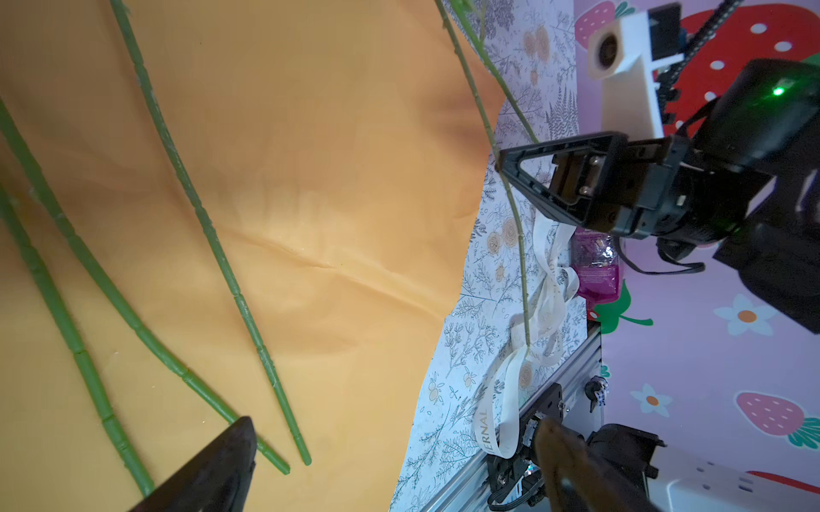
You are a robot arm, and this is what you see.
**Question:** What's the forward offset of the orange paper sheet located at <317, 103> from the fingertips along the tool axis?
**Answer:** roughly 180 millimetres

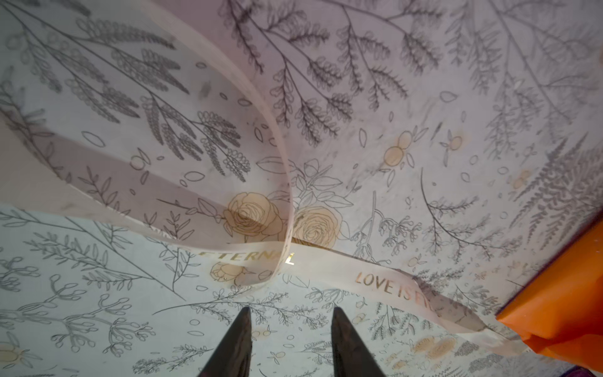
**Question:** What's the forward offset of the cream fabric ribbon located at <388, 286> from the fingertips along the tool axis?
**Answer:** roughly 56 millimetres

